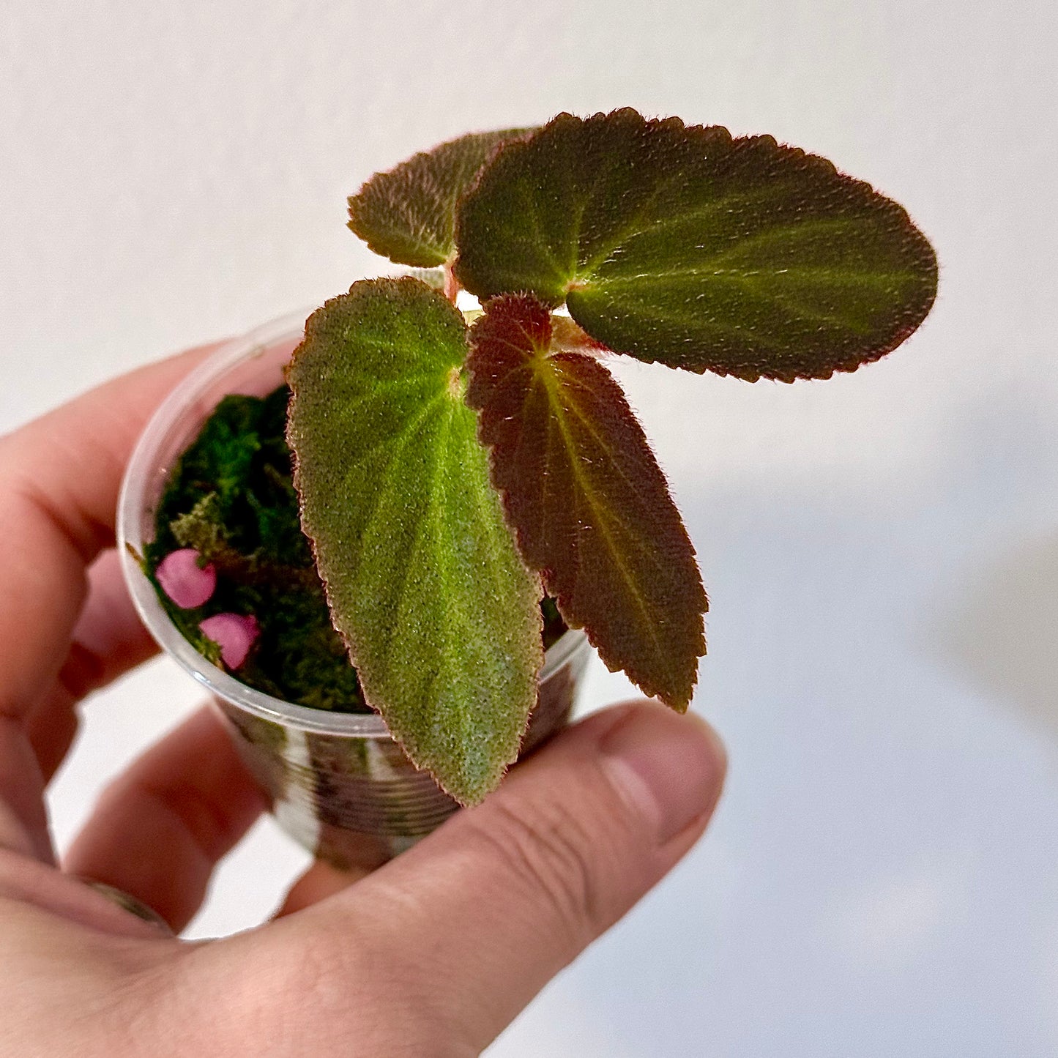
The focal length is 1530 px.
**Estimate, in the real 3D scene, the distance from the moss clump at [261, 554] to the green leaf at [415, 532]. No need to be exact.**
Approx. 0.04 m

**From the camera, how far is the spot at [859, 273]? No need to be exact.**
Approx. 0.15 m

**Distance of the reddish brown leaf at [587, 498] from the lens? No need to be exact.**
Approx. 0.15 m

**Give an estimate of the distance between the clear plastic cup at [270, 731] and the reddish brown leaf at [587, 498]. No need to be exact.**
Approx. 0.06 m

